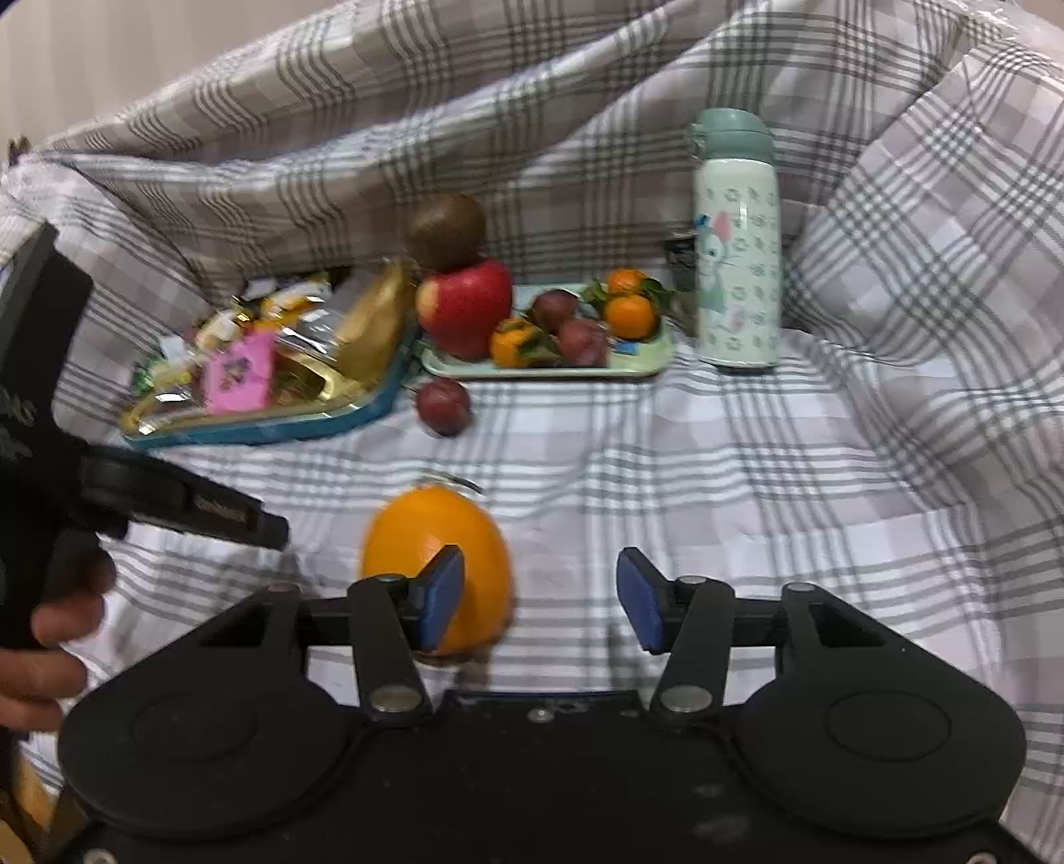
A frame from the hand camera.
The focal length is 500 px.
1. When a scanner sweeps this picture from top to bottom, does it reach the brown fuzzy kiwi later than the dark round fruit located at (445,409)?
no
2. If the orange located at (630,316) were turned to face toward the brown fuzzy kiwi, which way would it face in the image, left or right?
left
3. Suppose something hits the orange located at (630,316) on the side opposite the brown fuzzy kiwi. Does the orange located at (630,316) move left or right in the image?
left
